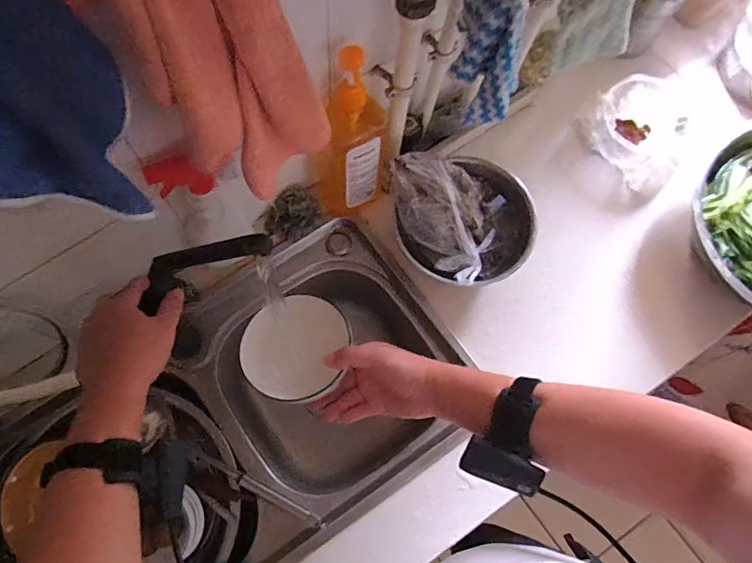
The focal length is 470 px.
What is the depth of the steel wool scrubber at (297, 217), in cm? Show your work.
Opposite edges: (262, 229), (319, 199)
Actual span: about 10.2 cm
Span in the image = sqrt((319 - 262)^2 + (229 - 199)^2) = 64 px
Distance = focal length * actual span / span in the image = 470 * 10.2 / 64 = 74.9 cm
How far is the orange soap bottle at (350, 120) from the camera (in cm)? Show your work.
Opposite edges: (356, 44), (338, 216)
Actual span: about 23.8 cm
Span in the image = sqrt((356 - 338)^2 + (216 - 44)^2) = 173 px
Distance = focal length * actual span / span in the image = 470 * 23.8 / 173 = 64.7 cm
